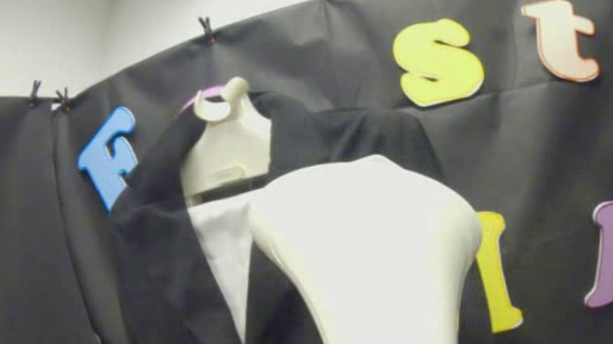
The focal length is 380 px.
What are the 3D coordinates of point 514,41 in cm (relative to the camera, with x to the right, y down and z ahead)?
(47.6, -40.4, 80.5)

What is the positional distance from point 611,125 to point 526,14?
1.288ft

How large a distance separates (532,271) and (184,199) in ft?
2.466

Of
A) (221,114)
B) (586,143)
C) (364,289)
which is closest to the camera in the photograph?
(364,289)

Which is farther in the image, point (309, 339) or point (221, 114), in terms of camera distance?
point (221, 114)

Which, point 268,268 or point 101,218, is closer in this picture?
point 268,268

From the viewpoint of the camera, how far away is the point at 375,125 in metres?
0.399

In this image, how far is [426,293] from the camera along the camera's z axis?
11.4cm

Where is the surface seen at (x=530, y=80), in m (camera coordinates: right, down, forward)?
(0.501, -0.277, 0.780)

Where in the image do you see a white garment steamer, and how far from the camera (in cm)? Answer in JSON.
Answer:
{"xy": [388, 337], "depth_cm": 10.6}

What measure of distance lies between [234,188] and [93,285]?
0.918m

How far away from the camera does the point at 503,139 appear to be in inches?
31.21

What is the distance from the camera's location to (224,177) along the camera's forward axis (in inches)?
16.69

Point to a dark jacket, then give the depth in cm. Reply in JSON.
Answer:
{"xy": [173, 313], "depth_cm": 36.0}

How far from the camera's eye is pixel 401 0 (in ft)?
2.947

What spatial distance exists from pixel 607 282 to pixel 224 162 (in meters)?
0.899

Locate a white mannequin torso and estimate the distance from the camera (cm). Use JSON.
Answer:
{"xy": [227, 147], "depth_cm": 43.8}

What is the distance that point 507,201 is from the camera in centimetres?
76.6

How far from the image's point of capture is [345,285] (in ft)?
0.396

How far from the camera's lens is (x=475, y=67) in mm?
820
